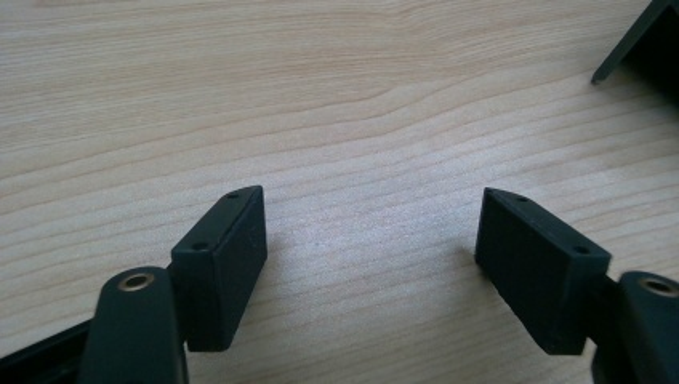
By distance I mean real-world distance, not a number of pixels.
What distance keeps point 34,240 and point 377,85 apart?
0.131 metres

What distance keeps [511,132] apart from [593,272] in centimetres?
8.1

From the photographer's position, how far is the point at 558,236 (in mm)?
69

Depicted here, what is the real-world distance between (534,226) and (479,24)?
0.419ft

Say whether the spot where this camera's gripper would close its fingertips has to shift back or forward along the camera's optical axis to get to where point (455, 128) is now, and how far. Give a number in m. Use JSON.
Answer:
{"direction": "forward", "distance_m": 0.019}

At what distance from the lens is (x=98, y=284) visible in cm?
10.3

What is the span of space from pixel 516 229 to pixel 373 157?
2.33 inches

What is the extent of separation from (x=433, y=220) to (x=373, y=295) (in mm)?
32

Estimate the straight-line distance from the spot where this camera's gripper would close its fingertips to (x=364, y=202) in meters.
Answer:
0.005

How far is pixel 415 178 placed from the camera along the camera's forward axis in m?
0.122

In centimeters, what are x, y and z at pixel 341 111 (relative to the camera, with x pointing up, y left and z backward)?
(3.2, -0.1, -13.6)

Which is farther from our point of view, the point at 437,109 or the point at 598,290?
the point at 437,109

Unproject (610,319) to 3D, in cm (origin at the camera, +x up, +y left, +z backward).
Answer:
(-2.2, -4.7, -6.0)

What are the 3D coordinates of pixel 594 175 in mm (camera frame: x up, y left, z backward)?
(6, -91, -123)

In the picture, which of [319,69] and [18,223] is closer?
[18,223]

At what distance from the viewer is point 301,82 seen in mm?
144

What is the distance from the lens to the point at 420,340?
0.096 meters

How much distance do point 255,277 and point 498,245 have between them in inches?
2.33

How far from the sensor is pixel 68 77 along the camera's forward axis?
143 mm

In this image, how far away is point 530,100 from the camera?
0.460 ft

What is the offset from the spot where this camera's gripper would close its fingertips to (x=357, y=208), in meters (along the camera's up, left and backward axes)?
(0.002, 0.004, -0.002)

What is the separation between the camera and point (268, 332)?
0.318ft

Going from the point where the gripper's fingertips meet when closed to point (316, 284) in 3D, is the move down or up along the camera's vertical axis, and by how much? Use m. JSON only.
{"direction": "down", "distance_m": 0.020}

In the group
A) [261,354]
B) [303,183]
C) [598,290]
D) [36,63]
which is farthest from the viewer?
[36,63]

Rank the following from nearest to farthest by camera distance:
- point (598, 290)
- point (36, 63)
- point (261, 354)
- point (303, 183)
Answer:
point (598, 290) < point (261, 354) < point (303, 183) < point (36, 63)

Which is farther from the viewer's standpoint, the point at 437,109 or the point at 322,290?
the point at 437,109

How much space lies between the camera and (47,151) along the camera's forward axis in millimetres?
125
